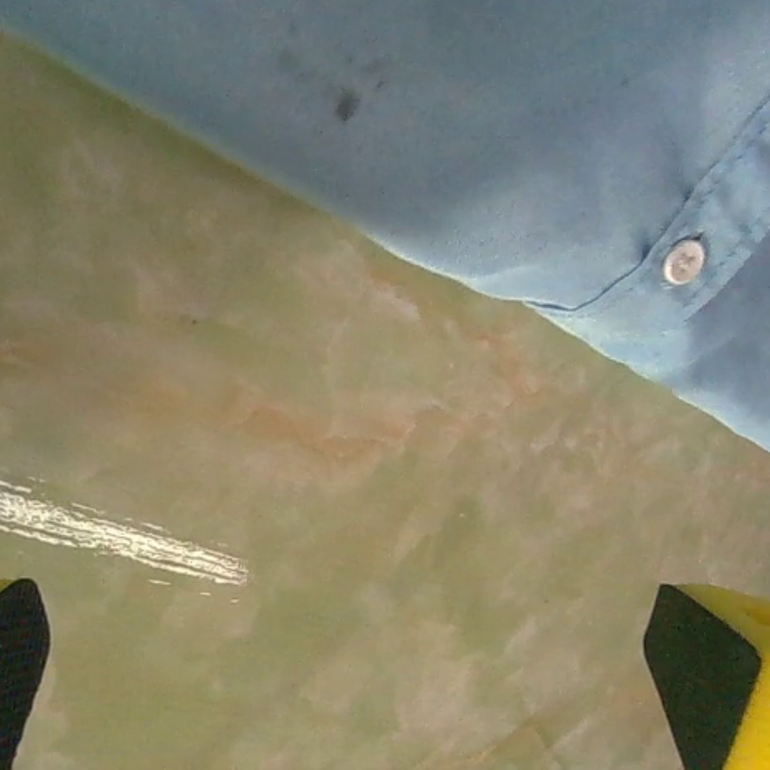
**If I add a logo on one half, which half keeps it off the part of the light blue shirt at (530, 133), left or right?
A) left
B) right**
A

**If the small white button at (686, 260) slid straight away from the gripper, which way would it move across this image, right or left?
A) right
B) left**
A

